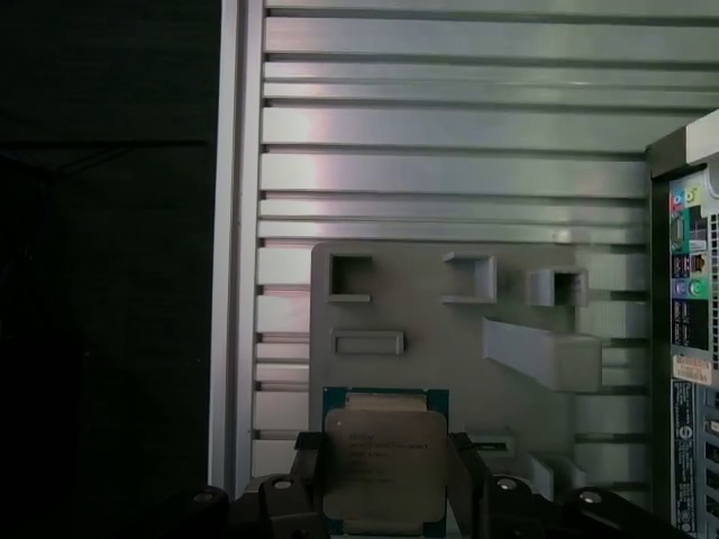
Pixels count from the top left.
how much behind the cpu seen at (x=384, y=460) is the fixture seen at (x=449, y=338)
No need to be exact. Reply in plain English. Depth difference is 8in.
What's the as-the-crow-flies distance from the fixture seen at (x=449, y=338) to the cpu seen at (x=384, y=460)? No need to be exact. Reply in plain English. Roughly 9in in a straight line.
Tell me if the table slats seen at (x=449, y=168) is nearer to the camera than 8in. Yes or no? No.
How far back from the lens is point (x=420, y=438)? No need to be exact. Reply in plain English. Roughly 6in from the viewpoint.
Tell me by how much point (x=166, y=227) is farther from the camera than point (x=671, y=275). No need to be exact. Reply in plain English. My estimate is 34in.
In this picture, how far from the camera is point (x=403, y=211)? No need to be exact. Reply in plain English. Looks like 15in.
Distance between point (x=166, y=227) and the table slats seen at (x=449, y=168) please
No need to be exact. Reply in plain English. My estimate is 40in.
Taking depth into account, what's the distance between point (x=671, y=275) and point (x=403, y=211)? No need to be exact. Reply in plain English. My estimate is 9in.
